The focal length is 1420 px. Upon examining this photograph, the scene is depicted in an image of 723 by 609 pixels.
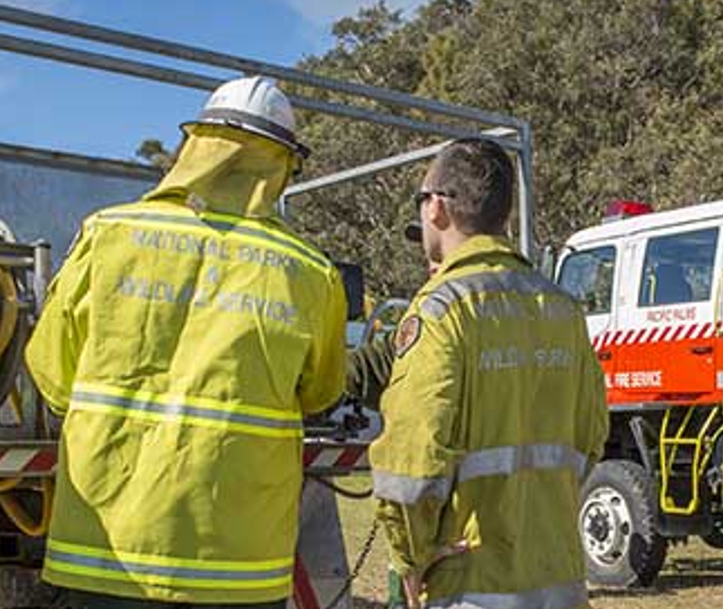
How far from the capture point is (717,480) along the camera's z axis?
995cm

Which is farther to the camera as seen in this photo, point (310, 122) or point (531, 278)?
point (310, 122)

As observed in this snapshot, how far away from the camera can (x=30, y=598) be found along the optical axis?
13.6ft

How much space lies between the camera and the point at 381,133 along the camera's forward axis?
29.8m

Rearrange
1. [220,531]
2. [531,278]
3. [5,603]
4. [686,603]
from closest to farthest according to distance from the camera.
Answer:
[220,531] < [531,278] < [5,603] < [686,603]

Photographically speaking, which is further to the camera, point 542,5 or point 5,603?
point 542,5

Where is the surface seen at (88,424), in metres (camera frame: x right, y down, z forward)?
(-0.56, 0.24, 2.90)

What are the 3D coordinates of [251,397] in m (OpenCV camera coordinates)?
(-0.22, 0.19, 2.91)

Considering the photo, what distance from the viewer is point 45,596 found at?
421 centimetres

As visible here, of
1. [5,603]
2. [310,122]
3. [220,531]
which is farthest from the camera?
[310,122]

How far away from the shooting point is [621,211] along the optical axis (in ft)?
36.9

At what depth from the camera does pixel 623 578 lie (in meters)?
10.2

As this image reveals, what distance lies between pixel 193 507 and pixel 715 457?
7.75 meters

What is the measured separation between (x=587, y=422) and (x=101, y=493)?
1264mm

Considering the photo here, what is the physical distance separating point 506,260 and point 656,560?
24.1 ft

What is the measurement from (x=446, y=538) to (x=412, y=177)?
2233cm

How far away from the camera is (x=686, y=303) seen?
1032 centimetres

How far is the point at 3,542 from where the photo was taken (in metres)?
4.28

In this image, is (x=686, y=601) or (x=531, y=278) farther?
(x=686, y=601)

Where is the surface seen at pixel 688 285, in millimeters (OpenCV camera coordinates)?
(2389, -138, 10344)

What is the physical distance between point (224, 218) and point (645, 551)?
7.69 m

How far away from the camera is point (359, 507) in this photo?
1735 cm

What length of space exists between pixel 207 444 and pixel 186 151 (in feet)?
2.25
